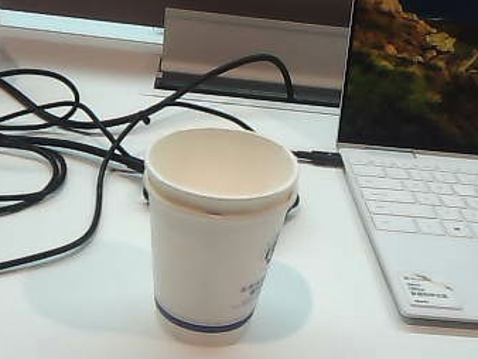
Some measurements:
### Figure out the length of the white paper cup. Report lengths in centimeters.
10.9 cm

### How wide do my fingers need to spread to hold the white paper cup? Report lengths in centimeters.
6.0 cm

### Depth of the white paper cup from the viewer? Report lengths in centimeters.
28.5 cm

